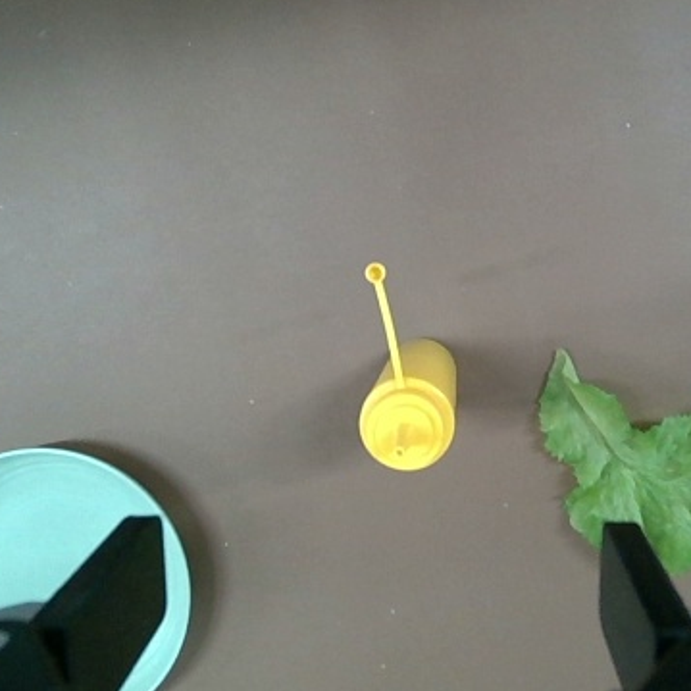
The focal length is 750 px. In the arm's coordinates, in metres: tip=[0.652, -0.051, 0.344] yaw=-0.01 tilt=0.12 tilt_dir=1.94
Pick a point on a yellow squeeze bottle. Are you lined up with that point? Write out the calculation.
Yellow squeeze bottle: at (407, 409)
Going straight down, the gripper lands at: (432, 378)
Offset right in the image ≈ -0.011 m
Offset up in the image ≈ -0.010 m
Image right, in the arm's axes = (cos(yaw), sin(yaw)) = (cos(-0.01), sin(-0.01)) = (1.000, -0.010)
Image up, in the arm's axes = (-sin(yaw), cos(yaw)) = (0.010, 1.000)
Move = offset right × image right + offset up × image up = -0.011 × (1.000, -0.010) + (-0.010) × (0.010, 1.000) = (-0.011, -0.010) m
Goal = tip + move = (0.652, -0.051) + (-0.011, -0.010) = (0.641, -0.061) m
Length of the move = √((-0.011)² + (-0.010)²) = 0.015 m
Lined up (within 0.02 m)? 0.015 < 0.02, so yes
